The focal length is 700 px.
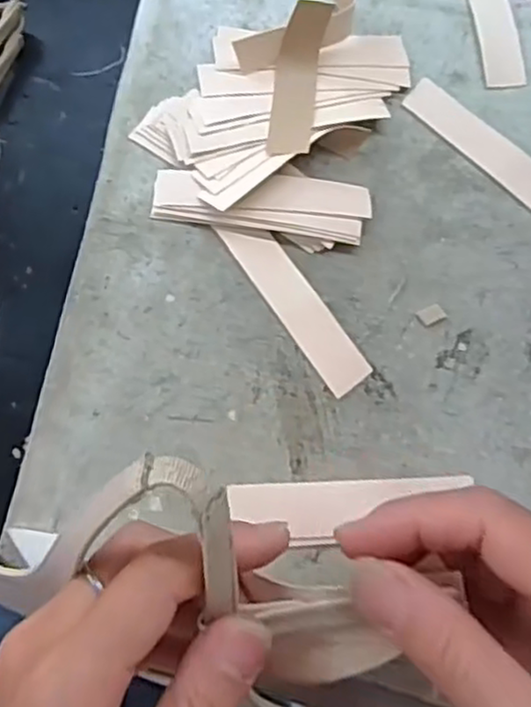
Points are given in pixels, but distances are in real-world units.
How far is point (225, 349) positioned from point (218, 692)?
0.12m

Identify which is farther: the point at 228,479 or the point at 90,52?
the point at 90,52

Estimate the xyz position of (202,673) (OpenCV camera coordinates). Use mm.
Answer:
(-19, 84, 216)

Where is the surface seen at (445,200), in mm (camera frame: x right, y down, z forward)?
(77, -68, 315)

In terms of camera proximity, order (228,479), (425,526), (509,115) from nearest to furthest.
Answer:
(425,526)
(228,479)
(509,115)

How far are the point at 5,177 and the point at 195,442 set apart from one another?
0.15 meters

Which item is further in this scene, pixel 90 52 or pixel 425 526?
pixel 90 52

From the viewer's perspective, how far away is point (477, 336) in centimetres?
31.0

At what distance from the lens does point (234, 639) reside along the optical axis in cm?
21.9

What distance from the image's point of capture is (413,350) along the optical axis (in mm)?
306

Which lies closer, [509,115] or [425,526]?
[425,526]

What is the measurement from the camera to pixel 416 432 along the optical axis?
303 mm

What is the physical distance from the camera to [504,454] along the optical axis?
1.007ft

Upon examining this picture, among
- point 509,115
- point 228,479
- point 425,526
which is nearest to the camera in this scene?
point 425,526

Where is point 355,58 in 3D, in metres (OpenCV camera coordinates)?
(0.042, -0.136, 0.312)

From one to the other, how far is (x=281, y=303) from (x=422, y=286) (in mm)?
60

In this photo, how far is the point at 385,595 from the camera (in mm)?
224

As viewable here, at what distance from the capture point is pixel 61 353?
0.939ft

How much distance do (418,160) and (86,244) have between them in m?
0.15

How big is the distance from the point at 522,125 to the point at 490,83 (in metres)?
0.02

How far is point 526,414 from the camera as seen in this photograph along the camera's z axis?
309 millimetres

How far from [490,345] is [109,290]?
15.8 centimetres

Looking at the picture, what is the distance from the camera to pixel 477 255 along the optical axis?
0.31 m
